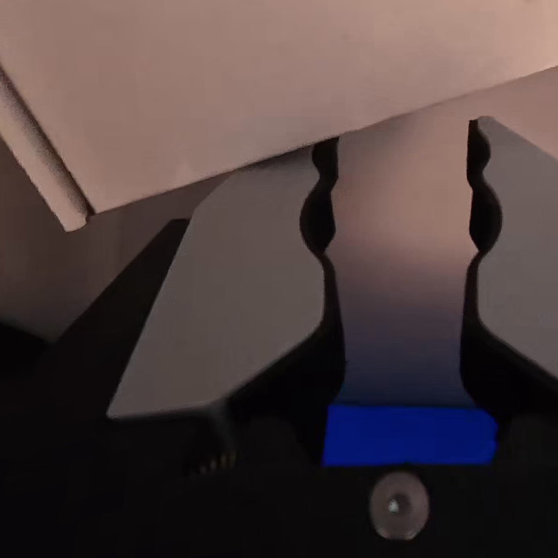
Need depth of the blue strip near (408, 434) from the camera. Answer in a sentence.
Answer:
I'd say 22 centimetres.
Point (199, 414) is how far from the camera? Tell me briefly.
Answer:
Close to 7 centimetres.
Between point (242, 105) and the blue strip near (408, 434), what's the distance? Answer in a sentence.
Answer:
My estimate is 16 centimetres.
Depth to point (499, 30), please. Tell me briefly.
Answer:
Estimated at 9 centimetres.
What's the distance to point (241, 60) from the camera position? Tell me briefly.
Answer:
Estimated at 10 centimetres.
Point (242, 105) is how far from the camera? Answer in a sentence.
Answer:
Point (242, 105) sits about 10 centimetres away.
